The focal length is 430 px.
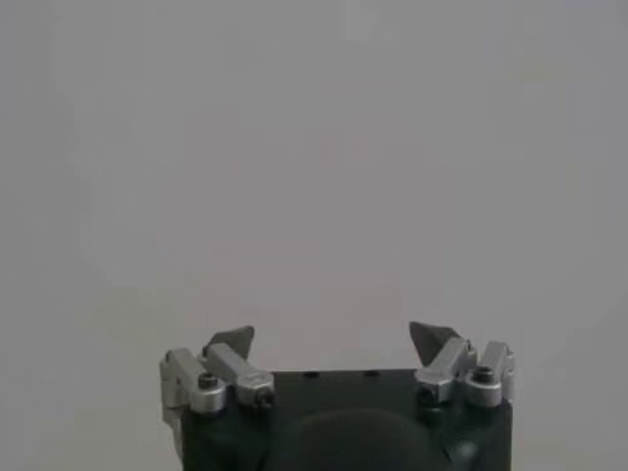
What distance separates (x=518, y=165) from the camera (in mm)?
444

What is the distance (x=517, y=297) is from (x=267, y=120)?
31.5 centimetres

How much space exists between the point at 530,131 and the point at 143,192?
418 millimetres

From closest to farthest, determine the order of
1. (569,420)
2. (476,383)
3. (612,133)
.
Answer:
1. (476,383)
2. (569,420)
3. (612,133)

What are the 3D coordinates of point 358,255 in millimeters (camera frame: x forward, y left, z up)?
(447, -47, -21)

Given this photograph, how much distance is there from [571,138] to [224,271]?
1.293ft

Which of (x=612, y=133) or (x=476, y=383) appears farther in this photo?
(x=612, y=133)

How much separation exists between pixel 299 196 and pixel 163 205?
5.72 inches

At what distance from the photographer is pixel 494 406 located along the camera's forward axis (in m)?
0.144

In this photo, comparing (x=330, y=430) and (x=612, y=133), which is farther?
(x=612, y=133)

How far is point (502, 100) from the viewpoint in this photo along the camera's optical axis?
456 millimetres

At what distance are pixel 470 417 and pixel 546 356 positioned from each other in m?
0.316

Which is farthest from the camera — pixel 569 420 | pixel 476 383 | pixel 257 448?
pixel 569 420

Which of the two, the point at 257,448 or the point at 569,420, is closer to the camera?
the point at 257,448

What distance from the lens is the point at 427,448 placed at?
0.375 feet

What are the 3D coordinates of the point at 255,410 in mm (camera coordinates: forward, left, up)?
(141, 20, -58)

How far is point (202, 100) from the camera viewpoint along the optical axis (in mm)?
459

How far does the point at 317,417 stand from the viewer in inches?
5.18

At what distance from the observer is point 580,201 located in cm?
42.8

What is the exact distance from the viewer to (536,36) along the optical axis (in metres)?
0.458

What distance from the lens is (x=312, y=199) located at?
45.5cm

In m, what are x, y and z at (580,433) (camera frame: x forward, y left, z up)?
(0.383, -0.247, -0.184)
